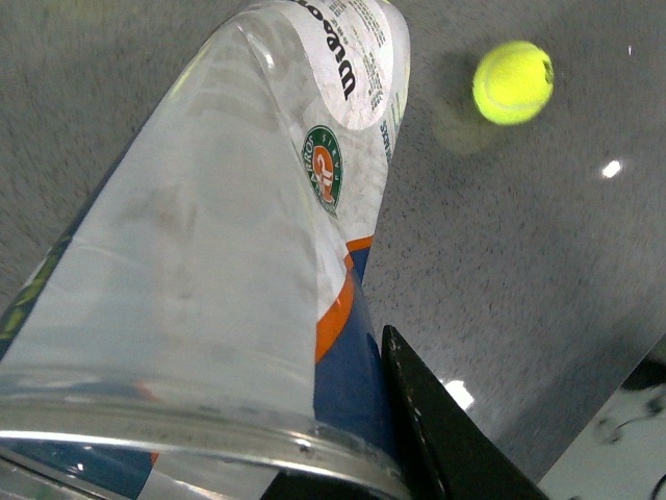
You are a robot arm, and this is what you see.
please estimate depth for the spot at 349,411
Approximately 6.9 centimeters.
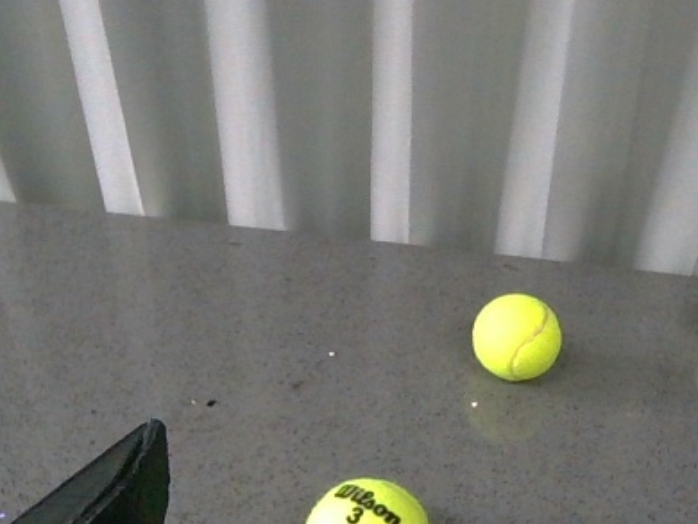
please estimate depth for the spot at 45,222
Approximately 78.5 centimeters.
